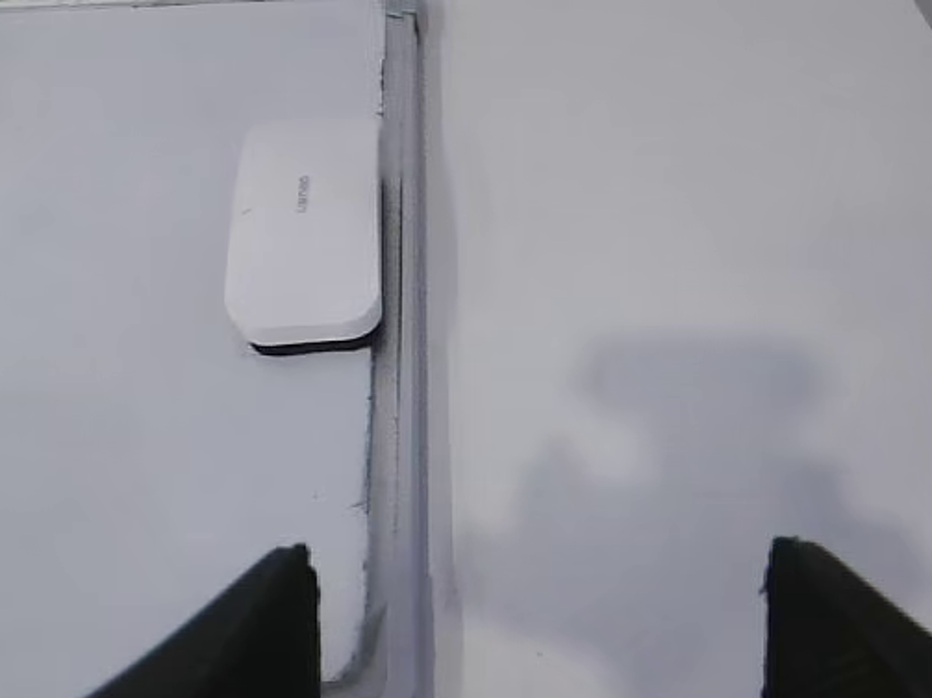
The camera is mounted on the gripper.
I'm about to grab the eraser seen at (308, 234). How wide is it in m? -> 0.06 meters.
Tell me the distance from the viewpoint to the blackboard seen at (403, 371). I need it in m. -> 0.37 meters.
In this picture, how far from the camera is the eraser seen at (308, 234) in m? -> 0.38 meters.
